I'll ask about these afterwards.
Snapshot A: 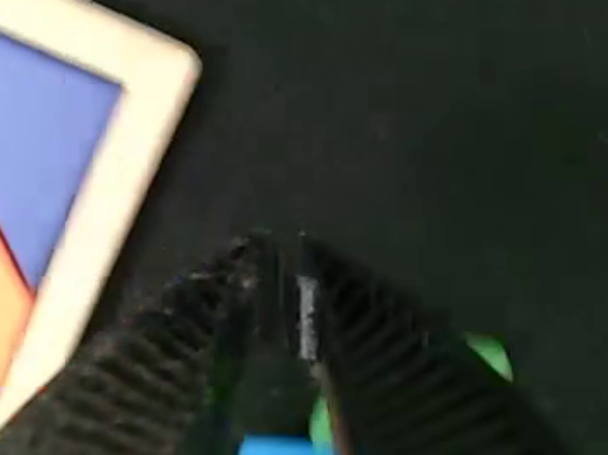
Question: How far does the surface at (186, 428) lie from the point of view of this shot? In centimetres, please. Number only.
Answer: 9.2

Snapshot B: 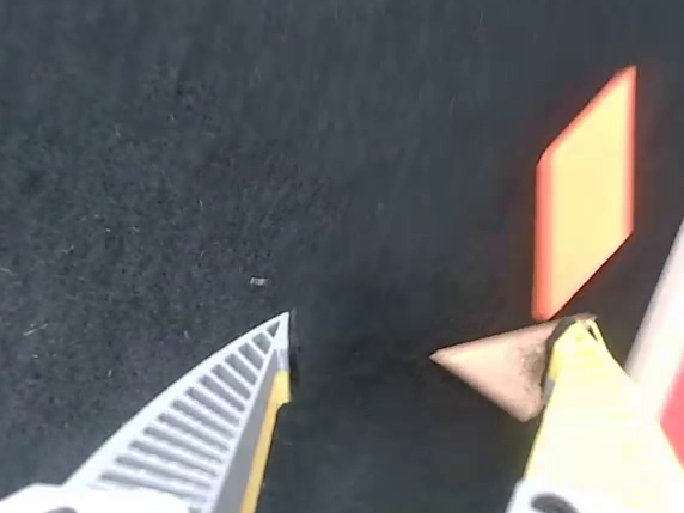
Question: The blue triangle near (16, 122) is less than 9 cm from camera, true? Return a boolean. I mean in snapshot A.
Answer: False

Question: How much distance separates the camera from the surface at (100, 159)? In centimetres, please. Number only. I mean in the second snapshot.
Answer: 14.7

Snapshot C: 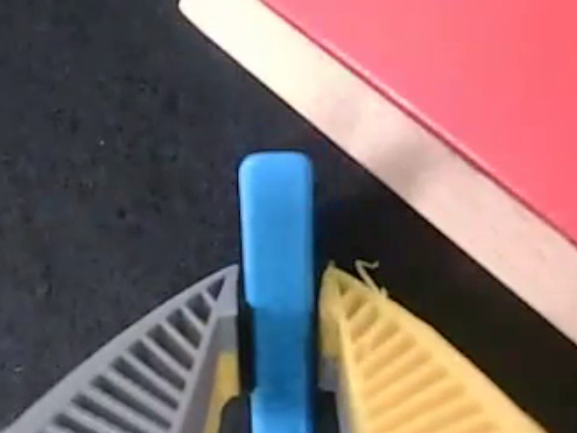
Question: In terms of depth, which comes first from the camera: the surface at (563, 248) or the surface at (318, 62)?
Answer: surface at (563, 248)

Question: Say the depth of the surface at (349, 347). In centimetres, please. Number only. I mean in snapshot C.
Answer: 10.8

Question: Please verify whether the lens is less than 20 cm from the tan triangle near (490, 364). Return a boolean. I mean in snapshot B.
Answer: True

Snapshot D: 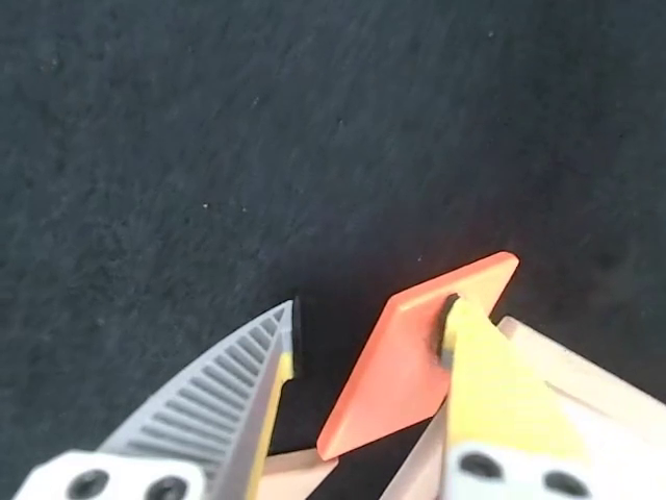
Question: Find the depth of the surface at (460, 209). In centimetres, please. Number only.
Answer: 11.7

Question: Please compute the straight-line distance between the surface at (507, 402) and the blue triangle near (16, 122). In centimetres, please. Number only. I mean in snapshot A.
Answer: 11.7

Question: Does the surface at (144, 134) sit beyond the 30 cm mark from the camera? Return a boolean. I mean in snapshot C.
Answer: False

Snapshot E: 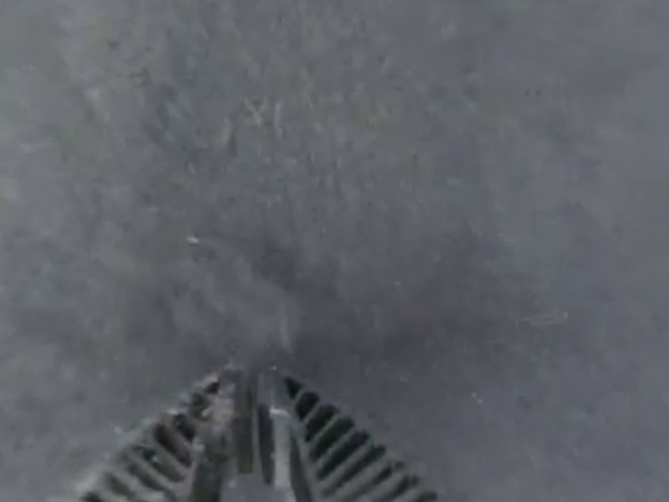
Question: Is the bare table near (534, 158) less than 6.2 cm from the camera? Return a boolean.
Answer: False

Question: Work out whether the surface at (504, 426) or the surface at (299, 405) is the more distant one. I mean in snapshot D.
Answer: surface at (299, 405)

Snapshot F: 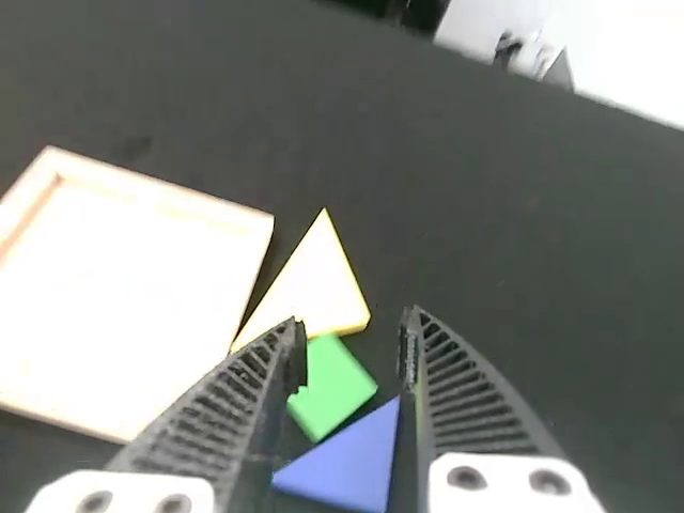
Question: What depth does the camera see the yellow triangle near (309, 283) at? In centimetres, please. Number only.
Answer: 24.7

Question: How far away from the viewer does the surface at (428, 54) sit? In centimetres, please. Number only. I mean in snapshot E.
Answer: 12.3

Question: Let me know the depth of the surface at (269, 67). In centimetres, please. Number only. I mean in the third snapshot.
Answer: 13.2

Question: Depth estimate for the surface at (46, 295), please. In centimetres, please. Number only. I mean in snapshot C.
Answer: 16.2

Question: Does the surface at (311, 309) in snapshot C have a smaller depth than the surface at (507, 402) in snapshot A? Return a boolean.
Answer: False

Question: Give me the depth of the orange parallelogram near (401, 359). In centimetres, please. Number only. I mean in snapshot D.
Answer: 12.0

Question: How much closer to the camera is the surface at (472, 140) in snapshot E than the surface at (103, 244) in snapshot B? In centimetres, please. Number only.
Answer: 2.2

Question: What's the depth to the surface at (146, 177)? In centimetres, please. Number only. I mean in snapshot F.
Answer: 26.2

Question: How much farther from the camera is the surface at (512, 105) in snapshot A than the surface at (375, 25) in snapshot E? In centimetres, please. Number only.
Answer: 4.8

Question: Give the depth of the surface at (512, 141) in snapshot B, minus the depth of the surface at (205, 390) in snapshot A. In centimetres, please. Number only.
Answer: 6.7

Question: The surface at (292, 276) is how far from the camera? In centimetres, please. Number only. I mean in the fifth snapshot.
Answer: 12.8

